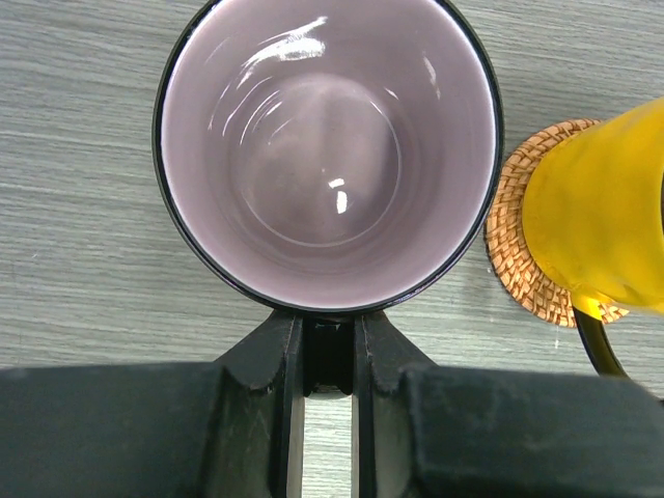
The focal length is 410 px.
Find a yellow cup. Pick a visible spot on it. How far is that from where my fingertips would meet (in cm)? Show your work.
Where the fingertips would meet: at (326, 296), depth ≈ 14.9 cm
Yellow cup: at (593, 225), depth ≈ 14.6 cm
Forward = object depth − fingertip depth = 14.6 − 14.9 = -0.3 cm
Right of the fingertips ≈ 9.7 cm
Down from the fingertips ≈ -2.6 cm
Total distance = √(forward² + right² + down²) = √((-0.3)² + 9.7² + (-2.6)²) = 10.0 cm
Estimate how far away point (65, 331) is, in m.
0.188
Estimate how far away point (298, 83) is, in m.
0.129
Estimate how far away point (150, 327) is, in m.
0.192
